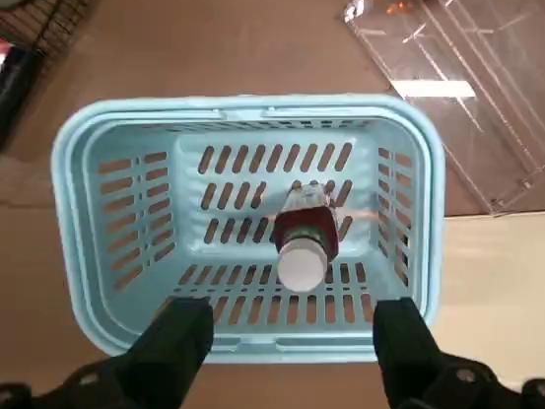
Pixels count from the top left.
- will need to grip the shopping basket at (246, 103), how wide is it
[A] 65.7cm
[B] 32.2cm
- B
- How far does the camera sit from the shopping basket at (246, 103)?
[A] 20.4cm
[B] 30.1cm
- B
